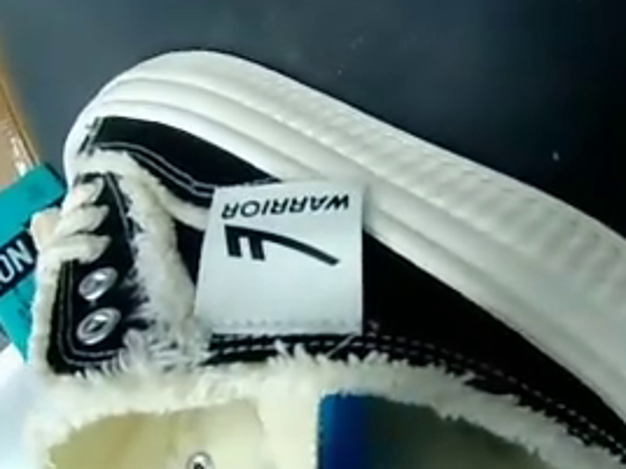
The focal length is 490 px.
Q1. If the shoe were dragged vertically to the bottom of the photo, would the bottom-left quarter contain it?
A1. No

Q2. Which direction of camera yaw, right or left, would take the shoe farther from the middle of the image?
A2. Left

